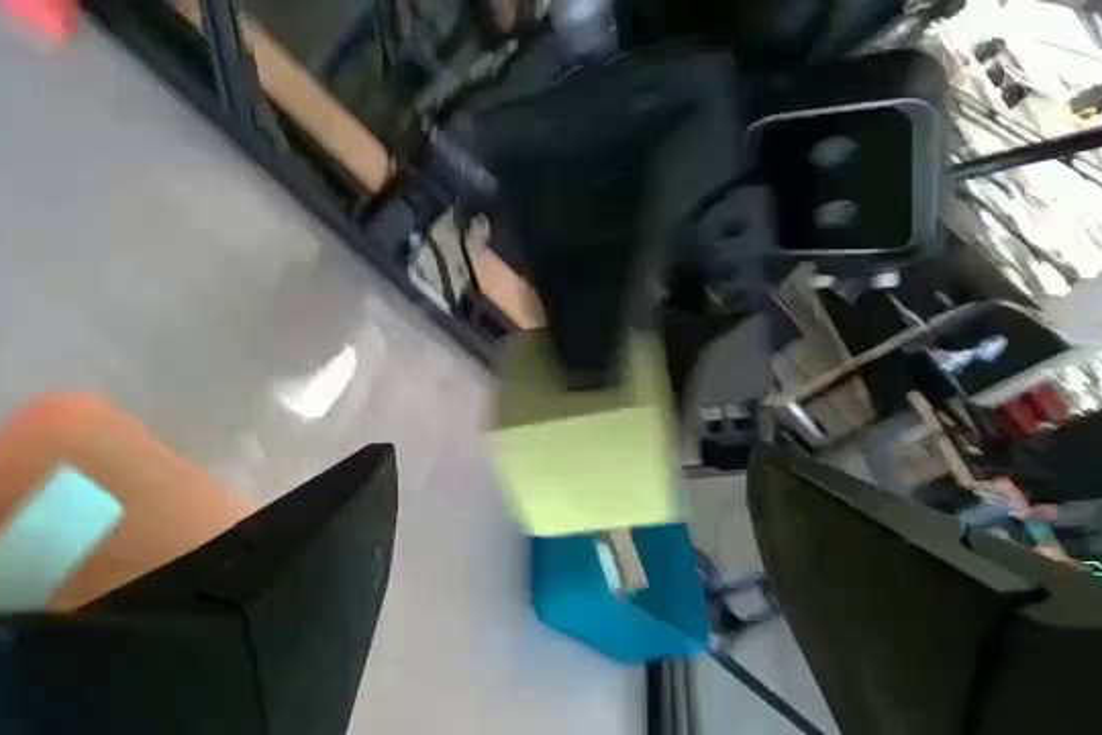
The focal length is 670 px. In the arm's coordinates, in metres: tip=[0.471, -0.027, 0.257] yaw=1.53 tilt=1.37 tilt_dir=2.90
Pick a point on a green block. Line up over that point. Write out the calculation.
Green block: at (586, 462)
Where the gripper would land: below the image
Error right in the image ≈ 0.006 m
Error up in the image ≈ 0.007 m
Image right, in the arm's axes = (cos(yaw), sin(yaw)) = (cos(1.53), sin(1.53)) = (0.041, 0.999)
Image up, in the arm's axes = (-sin(yaw), cos(yaw)) = (-0.999, 0.041)
Move = error right * image right + error up * image up = 0.006 * (0.041, 0.999) + 0.007 * (-0.999, 0.041) = (-0.007, 0.006) m
New position = tip + move = (0.471, -0.027) + (-0.007, 0.006) = (0.464, -0.021) m
Distance to move = sqrt((-0.007)^2 + 0.006^2) = 0.009 m
Already lined up (within 0.02 m)? 0.009 < 0.02, so yes
